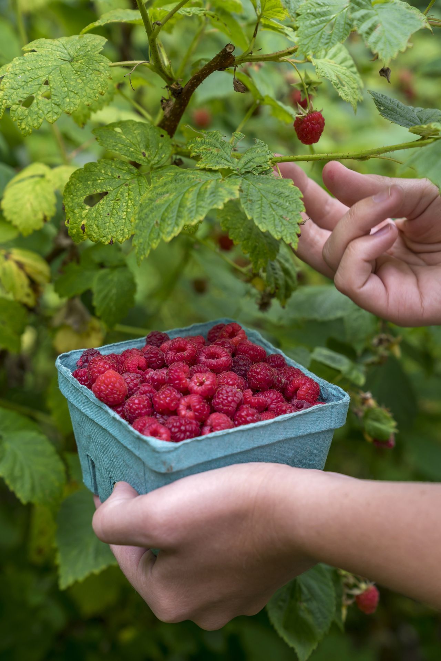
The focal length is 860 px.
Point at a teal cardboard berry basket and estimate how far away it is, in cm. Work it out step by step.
Pixel: (198, 452)
Edge pixels: (75, 434), (343, 424)
Span in pixels = sqrt((343 - 75)^2 + (434 - 424)^2) = 268 px
Actual span ≈ 13.5 cm
Depth = focal length * actual span / span in pixels = 860 * 13.5 / 268 = 43.3 cm
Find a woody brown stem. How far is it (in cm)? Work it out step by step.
Pixel: (192, 86)
Edge pixels: (162, 127), (232, 44)
Span in pixels = sqrt((232 - 162)^2 + (127 - 44)^2) = 109 px
Actual span ≈ 6.1 cm
Depth = focal length * actual span / span in pixels = 860 * 6.1 / 109 = 48.1 cm
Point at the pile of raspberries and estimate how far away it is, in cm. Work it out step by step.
Pixel: (195, 383)
Edge pixels: (74, 377), (318, 387)
Span in pixels = sqrt((318 - 74)^2 + (387 - 377)^2) = 244 px
Actual span ≈ 12.7 cm
Depth = focal length * actual span / span in pixels = 860 * 12.7 / 244 = 44.8 cm
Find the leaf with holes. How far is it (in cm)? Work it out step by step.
Pixel: (178, 203)
Edge pixels: (135, 232), (230, 147)
Span in pixels = sqrt((230 - 135)^2 + (232 - 147)^2) = 127 px
Actual span ≈ 6.4 cm
Depth = focal length * actual span / span in pixels = 860 * 6.4 / 127 = 43.3 cm
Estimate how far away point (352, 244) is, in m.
0.487
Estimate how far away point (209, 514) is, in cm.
40.1
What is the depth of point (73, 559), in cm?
58.2
